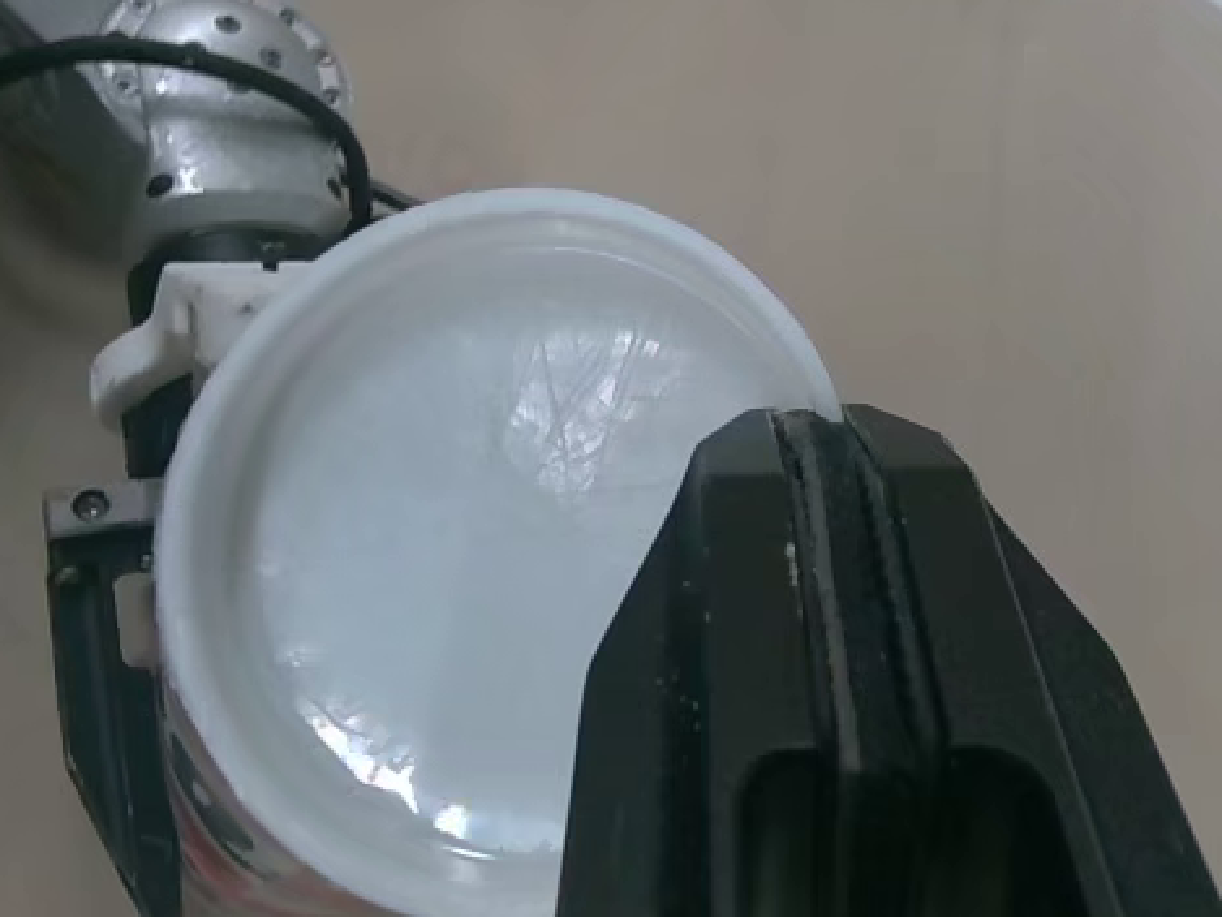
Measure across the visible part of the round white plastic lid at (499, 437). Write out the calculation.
True size ≈ 6.8 cm
Endpoints: (276, 835), (629, 206)
Apparent size = √((629 - 276)² + (835 - 206)²) = 721 px
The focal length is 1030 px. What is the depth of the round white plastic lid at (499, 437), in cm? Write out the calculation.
Distance from the camera = focal length × true size / apparent size = 1030 × 6.8 / 721 = 9.7 cm
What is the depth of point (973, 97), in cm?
46.0
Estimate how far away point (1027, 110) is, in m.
0.476
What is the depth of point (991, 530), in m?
0.072
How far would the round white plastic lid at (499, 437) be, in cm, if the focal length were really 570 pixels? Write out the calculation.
Distance from the camera = focal length × true size / apparent size = 570 × 6.8 / 721 = 5.4 cm
